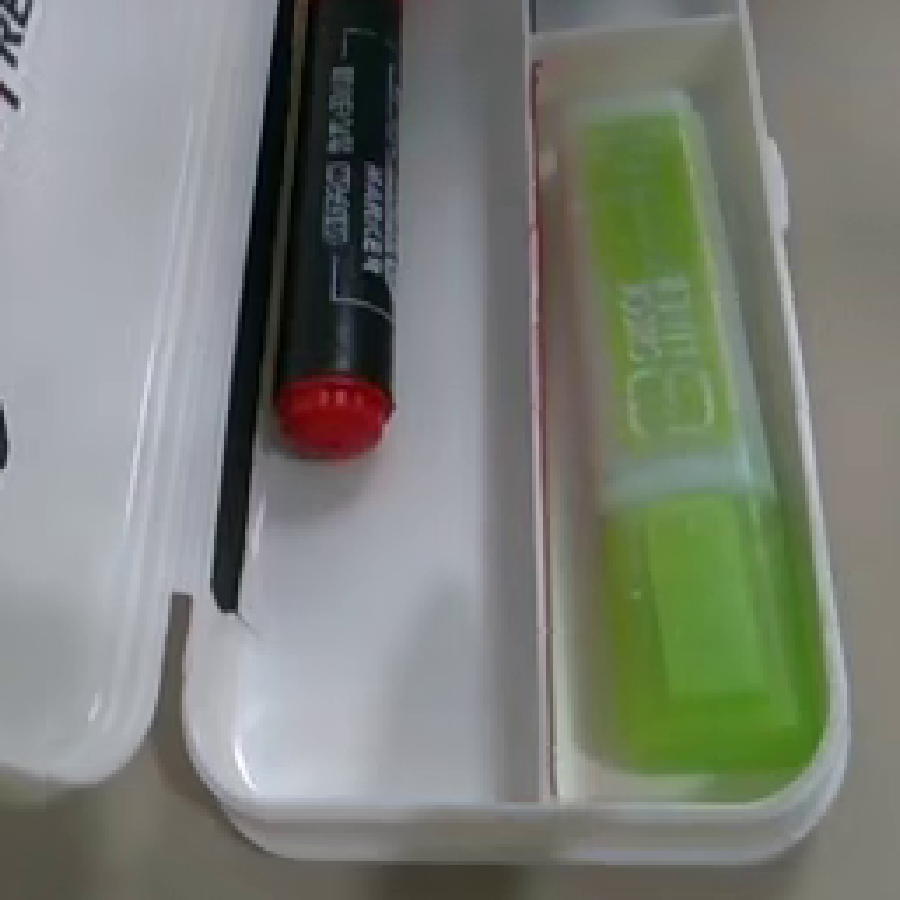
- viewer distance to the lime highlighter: 19 centimetres
